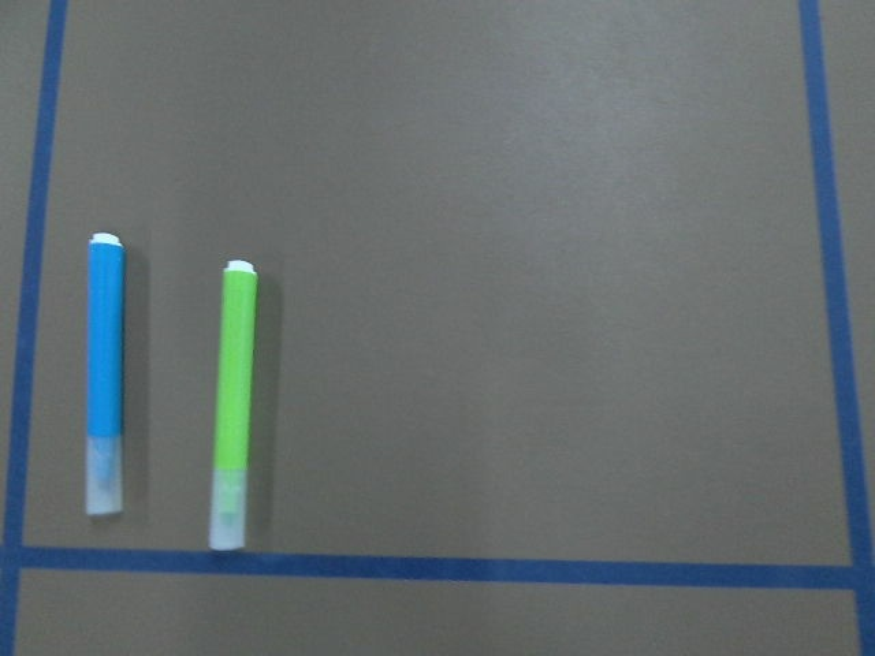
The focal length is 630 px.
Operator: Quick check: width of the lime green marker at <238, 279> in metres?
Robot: 0.016 m
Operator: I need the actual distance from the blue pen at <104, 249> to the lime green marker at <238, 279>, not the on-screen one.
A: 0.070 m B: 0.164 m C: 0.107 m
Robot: A
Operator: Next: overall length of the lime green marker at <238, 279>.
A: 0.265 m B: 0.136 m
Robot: B
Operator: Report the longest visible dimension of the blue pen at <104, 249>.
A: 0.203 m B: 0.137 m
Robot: B
